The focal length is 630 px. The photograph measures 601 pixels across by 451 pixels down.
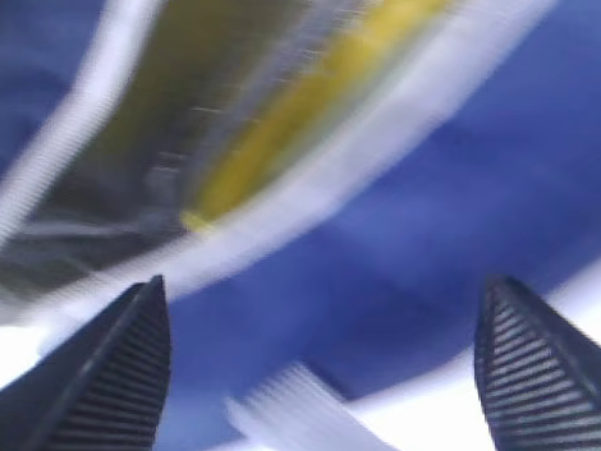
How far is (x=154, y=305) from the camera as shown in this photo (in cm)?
11.3

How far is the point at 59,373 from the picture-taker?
0.087 meters

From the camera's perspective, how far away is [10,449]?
0.232ft

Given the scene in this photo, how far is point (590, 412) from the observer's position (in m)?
0.077

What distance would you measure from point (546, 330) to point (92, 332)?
0.225 feet

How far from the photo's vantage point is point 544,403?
3.55 inches

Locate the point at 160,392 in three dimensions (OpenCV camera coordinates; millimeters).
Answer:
(-25, 30, 118)

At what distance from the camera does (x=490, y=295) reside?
0.364ft

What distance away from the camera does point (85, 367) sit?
8.8 centimetres

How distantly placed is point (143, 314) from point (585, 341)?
0.069m

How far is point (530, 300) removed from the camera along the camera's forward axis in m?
0.105

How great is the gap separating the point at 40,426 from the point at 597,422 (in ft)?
0.213

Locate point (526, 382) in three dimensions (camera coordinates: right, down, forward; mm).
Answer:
(34, 24, 96)

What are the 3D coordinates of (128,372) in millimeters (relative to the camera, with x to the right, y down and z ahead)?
(-27, 23, 101)

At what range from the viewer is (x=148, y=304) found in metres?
0.109
